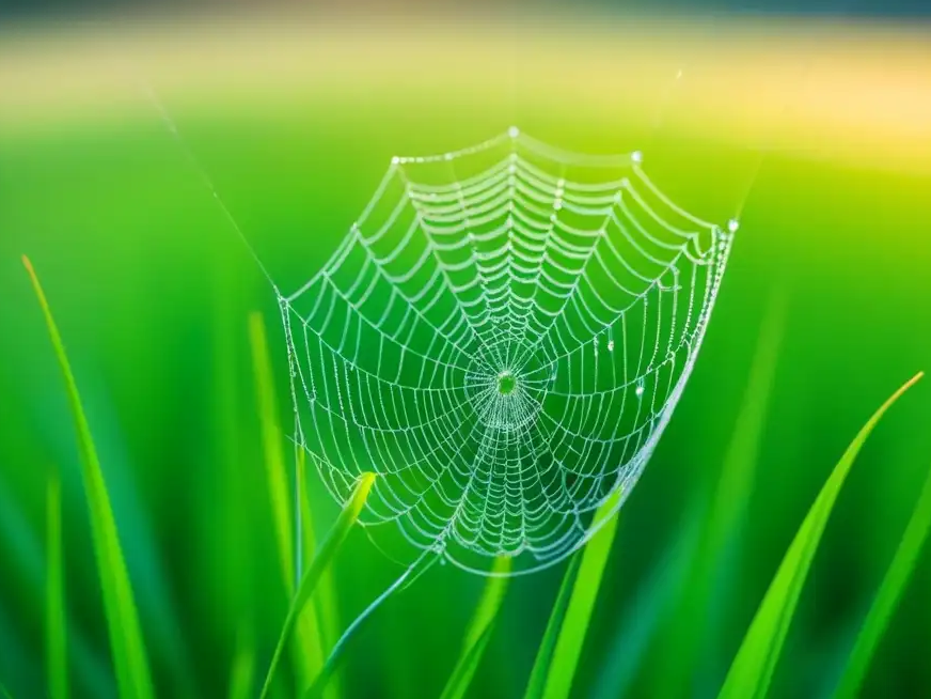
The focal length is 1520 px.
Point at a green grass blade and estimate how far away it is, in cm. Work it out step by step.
Pixel: (271, 448)
Edge pixels: (254, 312), (292, 593)
Size in the image = sqrt((292 - 254)**2 + (593 - 312)**2) = 284 px
Physical size ~ 11.8 cm
Distance = focal length * physical size / size in the image = 1520 * 11.8 / 284 = 63.2 cm
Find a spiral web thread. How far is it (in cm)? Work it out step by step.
Pixel: (502, 345)
Edge pixels: (342, 499), (652, 185)
Size in the image = sqrt((652 - 342)**2 + (499 - 185)**2) = 441 px
Physical size ~ 18.4 cm
Distance = focal length * physical size / size in the image = 1520 * 18.4 / 441 = 63.4 cm
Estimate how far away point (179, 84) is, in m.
0.647
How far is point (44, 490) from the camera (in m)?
0.650
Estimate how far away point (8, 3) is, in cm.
65.2
